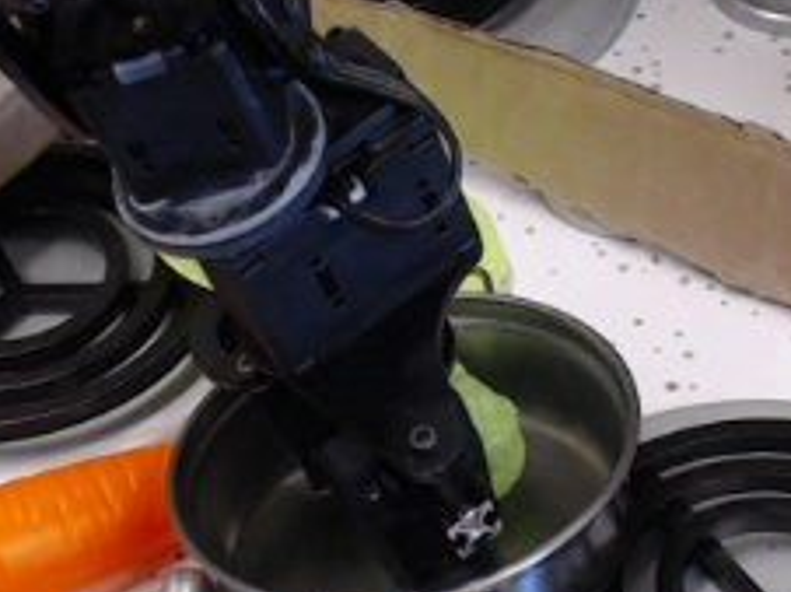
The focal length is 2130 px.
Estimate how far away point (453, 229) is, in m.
0.391
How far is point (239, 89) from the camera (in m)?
0.344
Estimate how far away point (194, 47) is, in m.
0.335
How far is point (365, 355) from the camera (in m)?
0.393
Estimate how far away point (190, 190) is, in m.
0.361
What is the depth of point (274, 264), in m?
0.372
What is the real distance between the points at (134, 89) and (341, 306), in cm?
6.4
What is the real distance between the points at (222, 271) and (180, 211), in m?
0.013
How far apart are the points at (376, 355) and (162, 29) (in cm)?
8.0
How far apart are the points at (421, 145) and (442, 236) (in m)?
0.022
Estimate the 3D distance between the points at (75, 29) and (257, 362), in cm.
8.0
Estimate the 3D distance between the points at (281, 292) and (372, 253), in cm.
1.9
